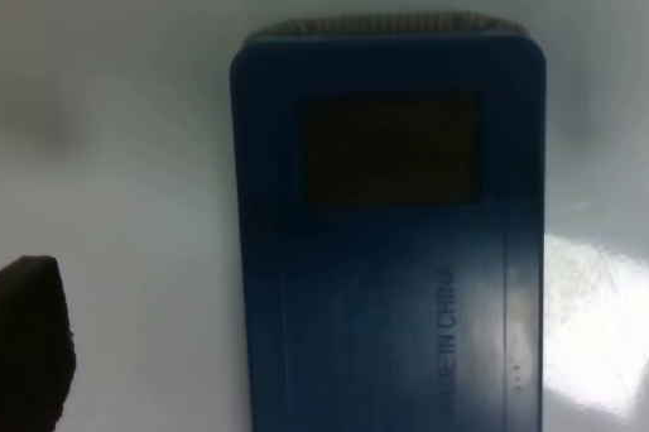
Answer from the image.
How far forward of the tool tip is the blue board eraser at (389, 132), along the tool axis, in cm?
2.3 cm
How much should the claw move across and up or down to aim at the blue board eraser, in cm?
0.1 cm right, 2.3 cm up
